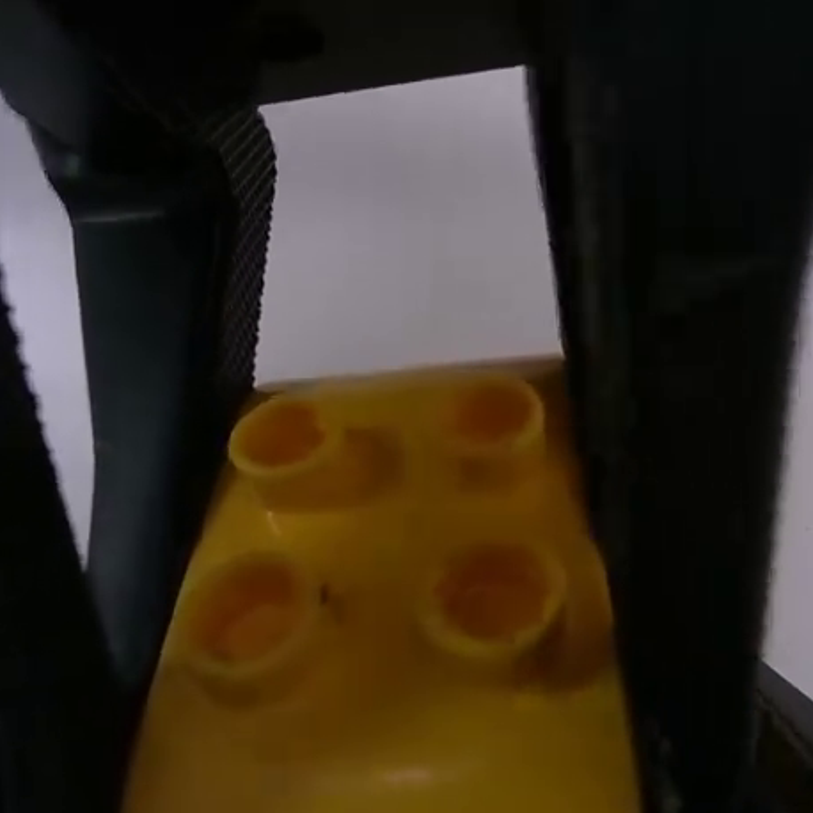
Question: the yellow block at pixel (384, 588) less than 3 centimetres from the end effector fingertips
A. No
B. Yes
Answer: A

